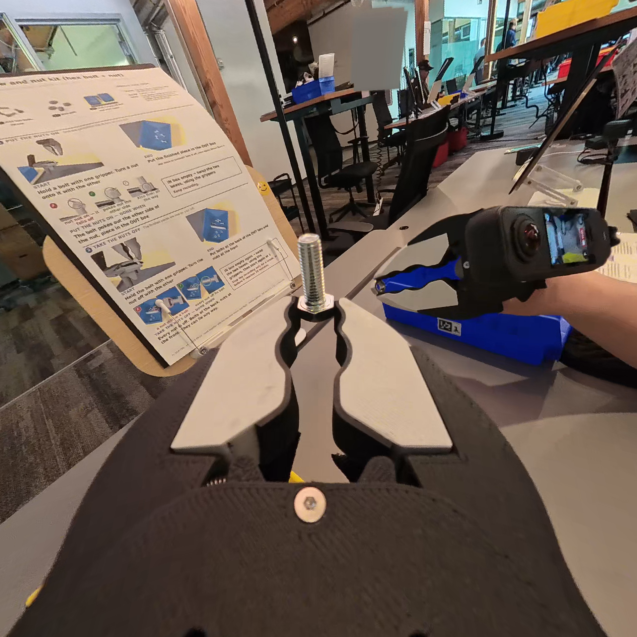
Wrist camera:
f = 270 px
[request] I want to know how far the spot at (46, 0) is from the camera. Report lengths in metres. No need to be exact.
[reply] 2.42 metres
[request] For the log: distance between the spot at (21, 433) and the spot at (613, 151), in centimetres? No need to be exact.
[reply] 340 centimetres
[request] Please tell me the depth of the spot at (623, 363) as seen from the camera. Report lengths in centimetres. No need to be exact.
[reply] 36 centimetres
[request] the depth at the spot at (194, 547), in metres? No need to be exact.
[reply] 0.04 metres
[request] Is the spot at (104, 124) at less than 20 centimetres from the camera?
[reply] No
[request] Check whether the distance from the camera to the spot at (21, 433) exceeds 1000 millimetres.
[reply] Yes
